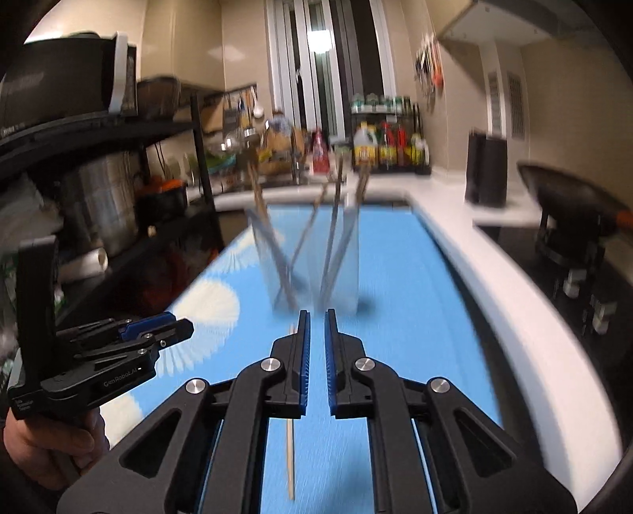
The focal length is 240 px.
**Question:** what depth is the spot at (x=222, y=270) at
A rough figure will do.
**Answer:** about 0.52m

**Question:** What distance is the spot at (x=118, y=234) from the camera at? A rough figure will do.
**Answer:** about 0.56m

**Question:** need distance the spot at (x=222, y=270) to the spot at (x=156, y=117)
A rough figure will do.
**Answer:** about 0.64m

